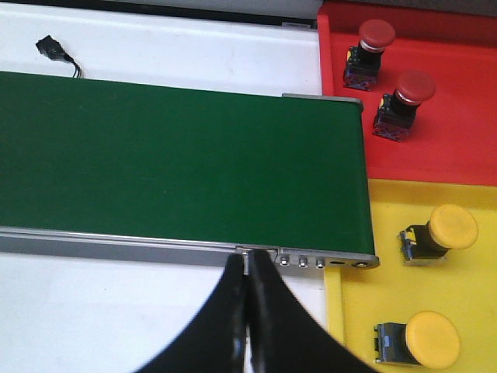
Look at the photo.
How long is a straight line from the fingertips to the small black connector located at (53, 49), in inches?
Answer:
17.5 inches
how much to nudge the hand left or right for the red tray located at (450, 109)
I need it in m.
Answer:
Right by 0.238 meters
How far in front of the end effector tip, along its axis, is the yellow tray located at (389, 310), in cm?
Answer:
18.5 centimeters
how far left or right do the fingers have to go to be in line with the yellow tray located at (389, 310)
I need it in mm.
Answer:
Right by 124 millimeters
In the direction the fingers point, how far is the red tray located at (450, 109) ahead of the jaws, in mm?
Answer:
362 millimeters
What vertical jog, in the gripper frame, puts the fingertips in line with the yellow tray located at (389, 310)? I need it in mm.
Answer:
Down by 162 millimeters
